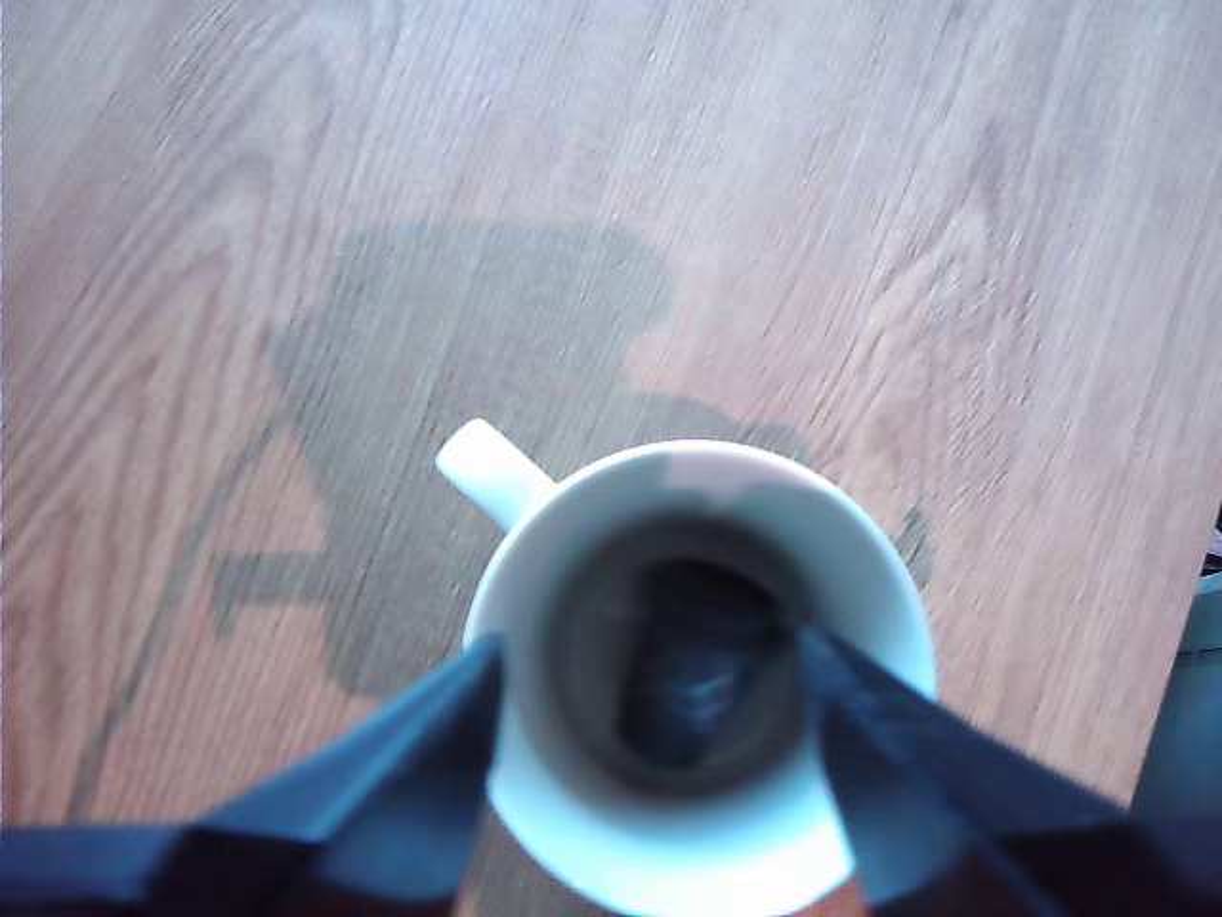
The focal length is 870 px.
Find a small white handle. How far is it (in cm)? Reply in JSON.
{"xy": [482, 463], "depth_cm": 16.7}
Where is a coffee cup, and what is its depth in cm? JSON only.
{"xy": [745, 849], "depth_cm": 16.0}
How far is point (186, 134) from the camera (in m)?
0.26
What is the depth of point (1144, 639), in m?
0.22
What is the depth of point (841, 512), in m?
0.15
